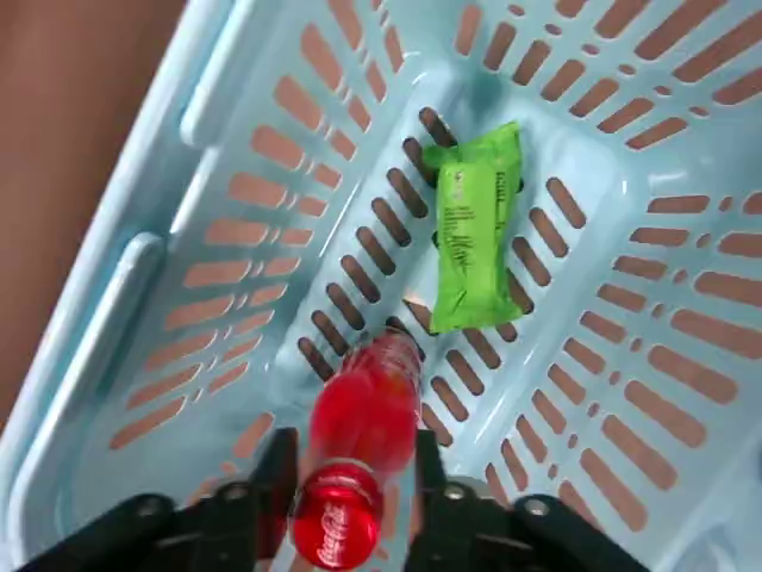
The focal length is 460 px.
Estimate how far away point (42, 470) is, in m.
0.150
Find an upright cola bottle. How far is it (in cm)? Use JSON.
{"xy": [357, 422], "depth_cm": 16.6}
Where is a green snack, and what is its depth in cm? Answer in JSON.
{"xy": [474, 244], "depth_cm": 26.4}
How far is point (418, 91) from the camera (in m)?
0.296
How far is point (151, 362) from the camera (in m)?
0.183
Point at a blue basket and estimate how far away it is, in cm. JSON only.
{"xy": [126, 311], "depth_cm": 15.1}
